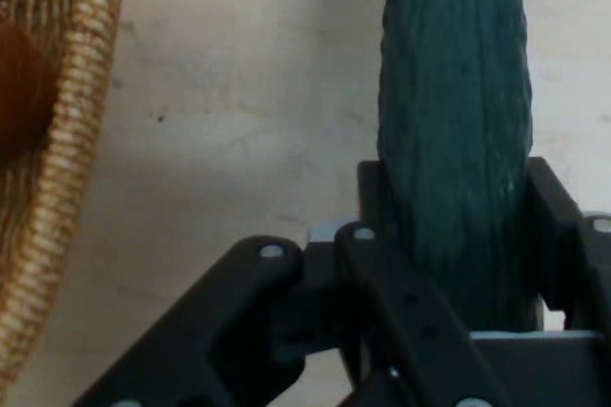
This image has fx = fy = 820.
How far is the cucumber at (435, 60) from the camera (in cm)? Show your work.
Physical size ≈ 3.2 cm
Edges: (382, 63), (526, 57)
Size in the image = √((526 − 382)² + (63 − 57)²) = 144 px
Depth = focal length × physical size / size in the image = 820 × 3.2 / 144 = 18.2 cm
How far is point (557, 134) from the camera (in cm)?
26.3
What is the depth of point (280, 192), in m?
0.253
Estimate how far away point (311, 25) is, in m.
0.265
